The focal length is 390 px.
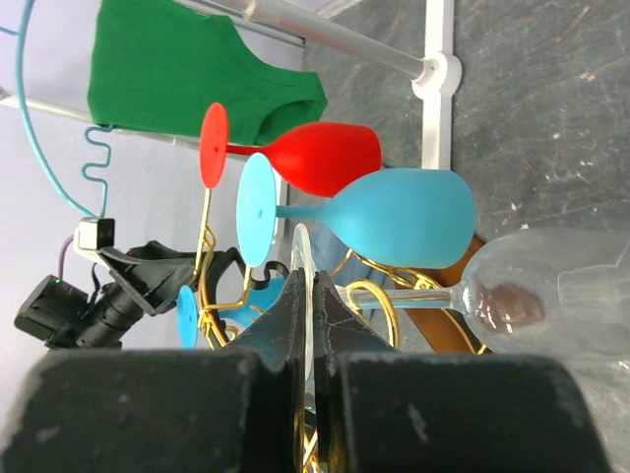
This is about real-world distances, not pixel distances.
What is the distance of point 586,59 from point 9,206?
0.91 metres

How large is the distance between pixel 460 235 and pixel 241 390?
0.932 ft

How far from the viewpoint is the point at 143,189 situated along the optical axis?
0.83m

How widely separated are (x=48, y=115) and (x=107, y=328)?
0.49 metres

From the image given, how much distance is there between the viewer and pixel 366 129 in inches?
15.54

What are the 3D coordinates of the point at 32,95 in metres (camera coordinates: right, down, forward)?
(-0.531, -0.269, 0.716)

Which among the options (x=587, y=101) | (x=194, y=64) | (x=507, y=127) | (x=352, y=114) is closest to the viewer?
(x=587, y=101)

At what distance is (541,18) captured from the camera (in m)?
0.37

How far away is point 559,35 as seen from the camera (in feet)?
1.17

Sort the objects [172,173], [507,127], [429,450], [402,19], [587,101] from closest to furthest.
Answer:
[429,450]
[587,101]
[507,127]
[402,19]
[172,173]

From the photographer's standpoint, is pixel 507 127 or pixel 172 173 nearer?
pixel 507 127

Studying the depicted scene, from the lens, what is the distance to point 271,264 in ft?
1.24

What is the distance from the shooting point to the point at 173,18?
19.09 inches

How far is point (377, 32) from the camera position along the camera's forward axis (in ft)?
2.02

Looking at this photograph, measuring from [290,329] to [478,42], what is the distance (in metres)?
0.47

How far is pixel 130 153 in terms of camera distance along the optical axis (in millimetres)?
807

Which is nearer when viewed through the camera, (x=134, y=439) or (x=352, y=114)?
(x=134, y=439)

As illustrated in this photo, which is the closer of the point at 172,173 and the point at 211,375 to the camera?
the point at 211,375

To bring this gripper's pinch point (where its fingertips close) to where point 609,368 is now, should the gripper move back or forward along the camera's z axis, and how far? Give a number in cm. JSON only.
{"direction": "forward", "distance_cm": 15.4}

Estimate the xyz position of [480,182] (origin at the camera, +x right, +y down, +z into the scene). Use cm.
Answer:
(18.4, -6.1, 42.4)

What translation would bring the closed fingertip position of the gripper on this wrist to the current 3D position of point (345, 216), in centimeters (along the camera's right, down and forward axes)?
(2.4, -3.2, 13.0)

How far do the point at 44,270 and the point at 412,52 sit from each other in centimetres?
79.0

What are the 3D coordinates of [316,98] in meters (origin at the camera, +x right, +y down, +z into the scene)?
(0.003, -0.212, 0.584)

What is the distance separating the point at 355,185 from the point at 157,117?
1.151 ft

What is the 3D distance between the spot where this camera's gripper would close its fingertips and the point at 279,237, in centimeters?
72.6

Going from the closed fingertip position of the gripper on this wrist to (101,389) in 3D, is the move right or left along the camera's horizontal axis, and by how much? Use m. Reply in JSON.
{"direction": "left", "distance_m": 0.016}

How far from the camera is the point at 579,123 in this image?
33.7cm
